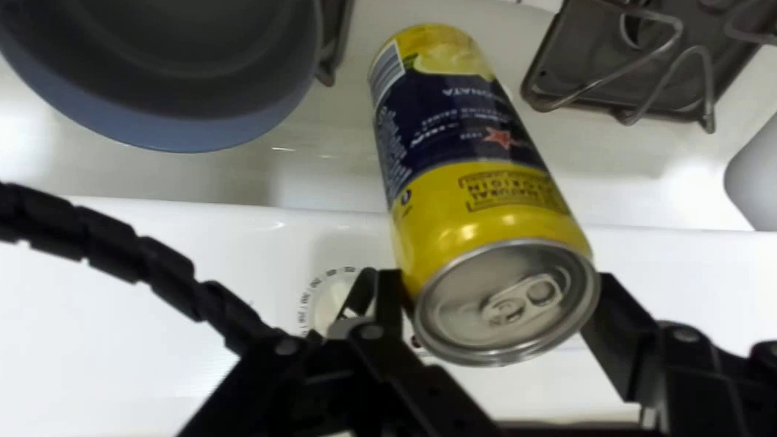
estimated width of the can (inches): 1.9
depth to the can (inches): 6.4
